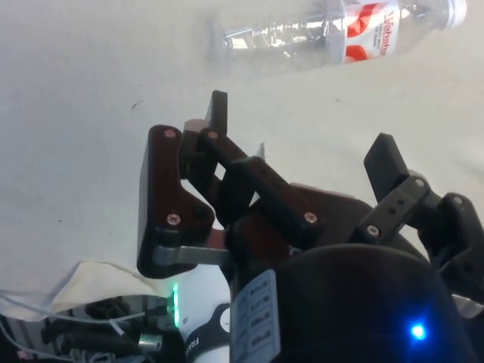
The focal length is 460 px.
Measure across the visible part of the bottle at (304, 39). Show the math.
Real span ≈ 21.9 cm
Edge pixels: (211, 39), (420, 39)
Span in pixels = 420 - 211 = 209 px
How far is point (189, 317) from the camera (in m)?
0.62
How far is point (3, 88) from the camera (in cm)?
46.6
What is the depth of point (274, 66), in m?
0.49
